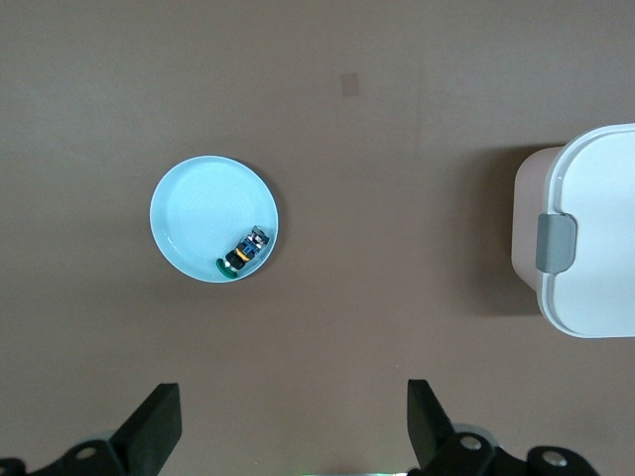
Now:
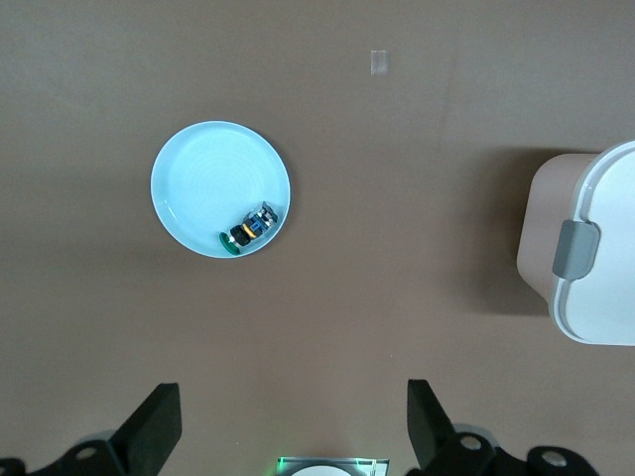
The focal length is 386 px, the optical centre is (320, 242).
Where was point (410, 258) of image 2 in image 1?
[403, 267]
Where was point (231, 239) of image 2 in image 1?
[227, 264]
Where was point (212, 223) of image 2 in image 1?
[210, 250]
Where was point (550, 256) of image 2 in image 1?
[533, 251]
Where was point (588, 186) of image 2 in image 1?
[558, 178]
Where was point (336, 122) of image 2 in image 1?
[315, 144]
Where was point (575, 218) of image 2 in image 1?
[549, 211]
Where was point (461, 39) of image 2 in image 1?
[425, 51]
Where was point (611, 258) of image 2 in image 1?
[593, 247]
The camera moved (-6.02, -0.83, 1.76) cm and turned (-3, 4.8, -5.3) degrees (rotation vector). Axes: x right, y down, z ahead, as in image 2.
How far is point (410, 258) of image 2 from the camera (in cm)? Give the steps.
In image 1: (403, 267)
Lens distortion: small
With the camera's turn undone = (403, 267) rotated by (3, -4.8, 5.3) degrees = (368, 253)
Shift in x = 368 - 410 = -42 px
Pixels from centre = 368 - 320 = 48 px
Depth = (focal length · move right - pixels from centre · move ahead) / shift = (386 · (-6.02) - 48 · 1.76) / (-42) = (-2323.72 - 84.48) / (-42) = -2408.2 / (-42) = 57.3 cm
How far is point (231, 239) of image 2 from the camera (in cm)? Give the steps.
In image 1: (227, 264)
Lens distortion: small
With the camera's turn undone = (227, 264) rotated by (3, -4.8, 5.3) degrees = (191, 234)
Shift in x = 191 - 231 = -40 px
Pixels from centre = 191 - 320 = -129 px
Depth = (focal length · move right - pixels from centre · move ahead) / shift = (386 · (-6.02) - (-129) · 1.76) / (-40) = (-2323.72 - (-227.04)) / (-40) = -2096.68 / (-40) = 52.4 cm
